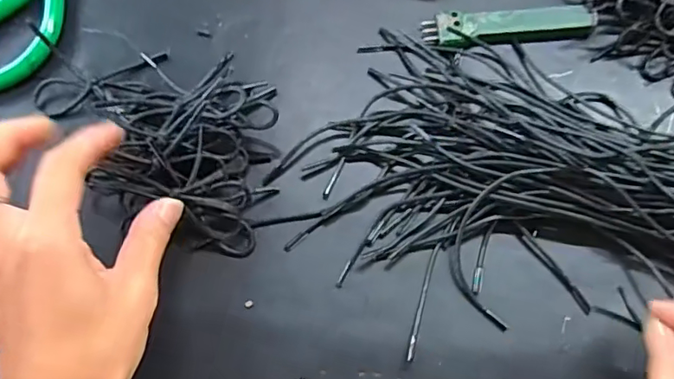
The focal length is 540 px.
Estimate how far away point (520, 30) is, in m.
0.338
